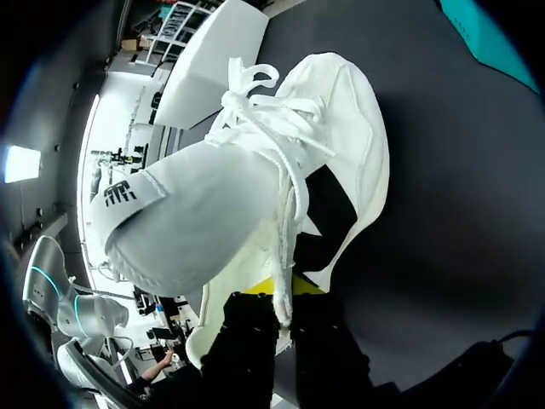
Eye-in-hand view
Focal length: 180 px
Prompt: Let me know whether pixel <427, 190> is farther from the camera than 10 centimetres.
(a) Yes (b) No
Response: a

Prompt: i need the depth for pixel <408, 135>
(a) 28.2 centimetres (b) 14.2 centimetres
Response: b

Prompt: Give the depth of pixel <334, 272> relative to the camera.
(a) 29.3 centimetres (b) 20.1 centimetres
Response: b

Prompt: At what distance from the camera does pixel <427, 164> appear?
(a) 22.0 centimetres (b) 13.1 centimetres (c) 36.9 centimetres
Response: b

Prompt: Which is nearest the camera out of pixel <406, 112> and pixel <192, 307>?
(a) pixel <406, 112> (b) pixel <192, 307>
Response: a

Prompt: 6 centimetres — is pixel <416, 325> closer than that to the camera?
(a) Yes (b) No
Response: b

